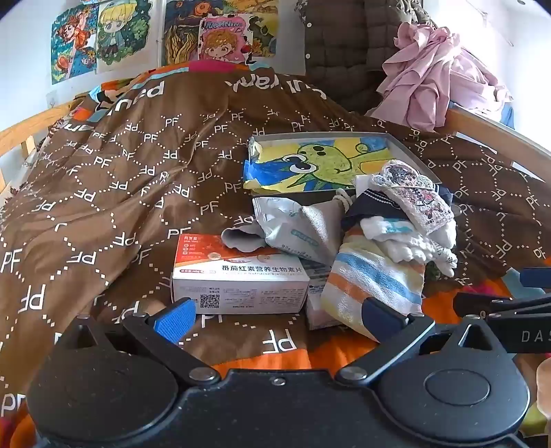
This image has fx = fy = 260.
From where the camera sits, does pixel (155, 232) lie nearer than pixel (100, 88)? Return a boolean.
True
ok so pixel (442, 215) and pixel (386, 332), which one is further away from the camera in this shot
Pixel (442, 215).
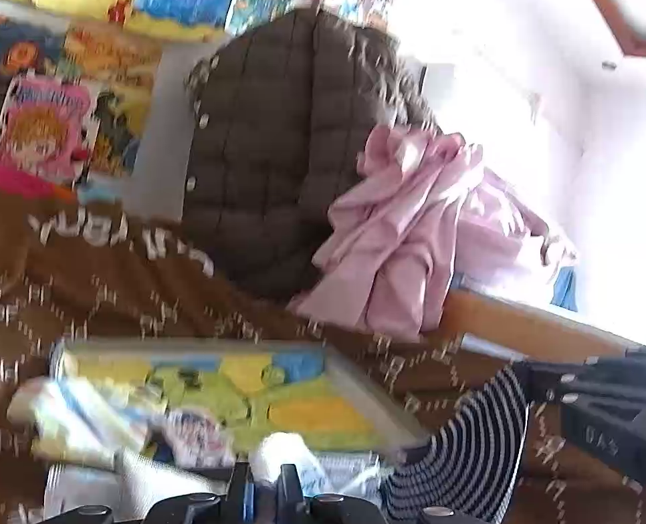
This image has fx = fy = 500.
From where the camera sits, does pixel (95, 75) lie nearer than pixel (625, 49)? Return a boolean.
True
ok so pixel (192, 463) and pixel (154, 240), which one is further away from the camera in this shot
Pixel (154, 240).
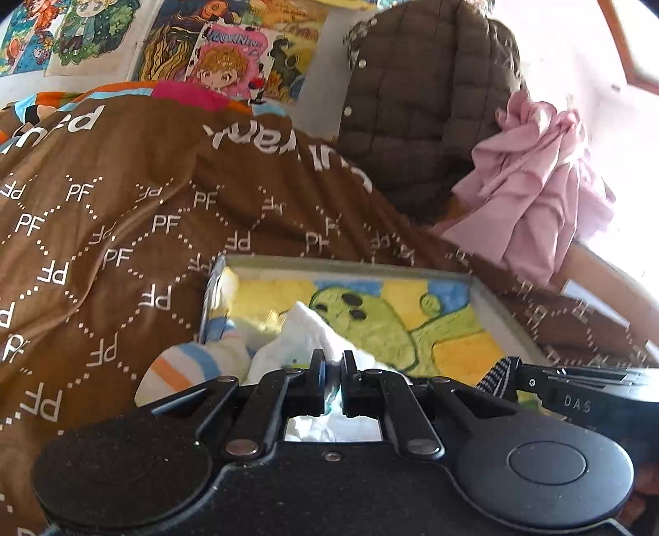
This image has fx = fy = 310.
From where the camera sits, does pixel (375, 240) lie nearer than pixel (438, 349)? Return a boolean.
False
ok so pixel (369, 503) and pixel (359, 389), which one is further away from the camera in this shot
Pixel (359, 389).
